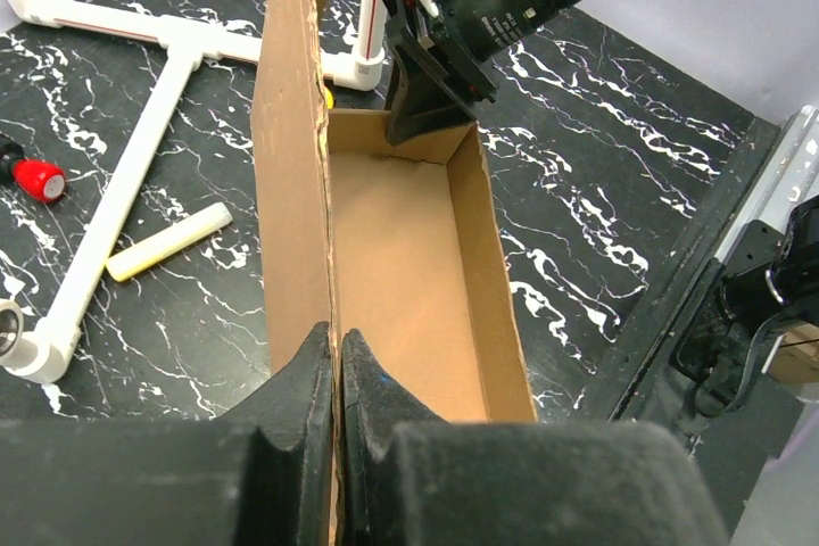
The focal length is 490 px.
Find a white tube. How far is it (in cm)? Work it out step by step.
Pixel: (179, 236)
Endpoints: (110, 272), (228, 211)
Size in pixels = √((228 − 110)² + (272 − 211)²) = 133 px
True size ≈ 11.7 cm
Distance from the camera = focal length × true size ÷ size in pixels = 490 × 11.7 ÷ 133 = 43.1 cm
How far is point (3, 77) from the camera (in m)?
0.517
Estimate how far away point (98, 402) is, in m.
0.405
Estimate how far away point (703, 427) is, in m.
0.432
